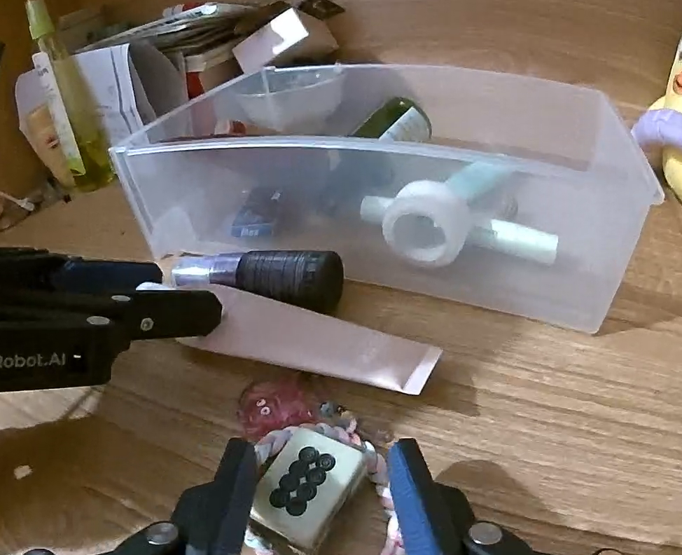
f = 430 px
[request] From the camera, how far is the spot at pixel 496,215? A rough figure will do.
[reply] ~16 cm
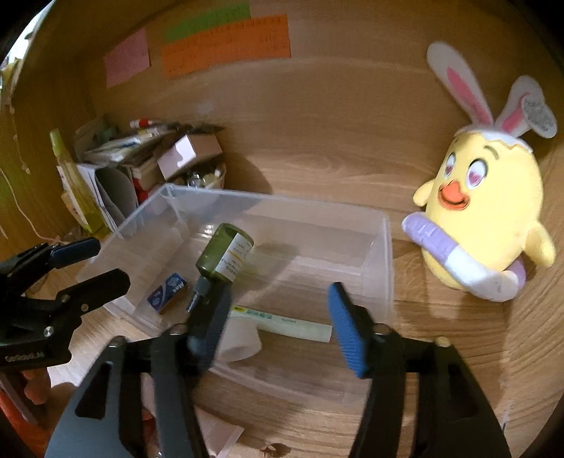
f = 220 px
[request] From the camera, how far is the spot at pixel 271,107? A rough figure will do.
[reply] ~26 cm
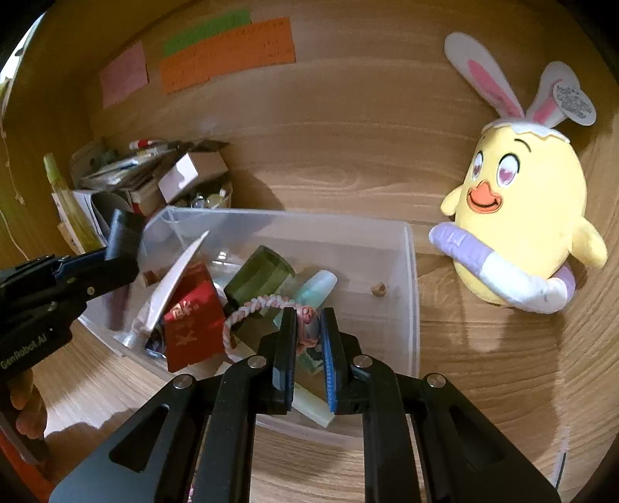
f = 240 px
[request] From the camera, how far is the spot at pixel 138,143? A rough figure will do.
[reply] ~30 cm
